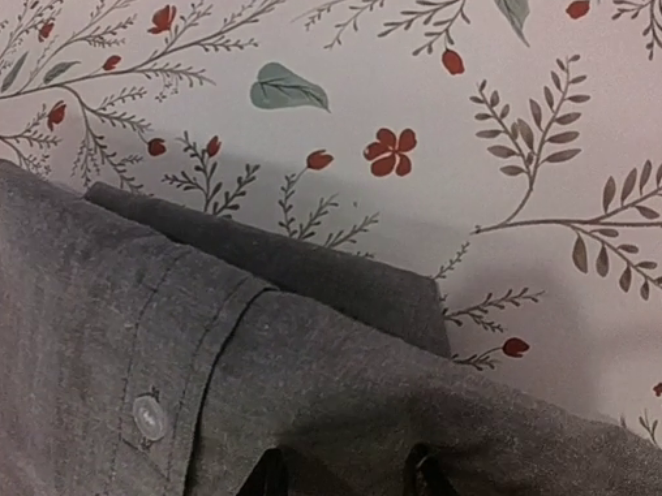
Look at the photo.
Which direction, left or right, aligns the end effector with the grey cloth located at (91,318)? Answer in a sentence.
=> Horizontally, the grey cloth located at (91,318) is offset from the gripper to the left.
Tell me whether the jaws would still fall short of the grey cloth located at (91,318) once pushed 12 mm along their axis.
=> Yes.
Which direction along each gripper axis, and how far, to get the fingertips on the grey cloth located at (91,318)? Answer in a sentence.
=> The gripper should go 70 mm to the left, 21 mm up and 27 mm forward.
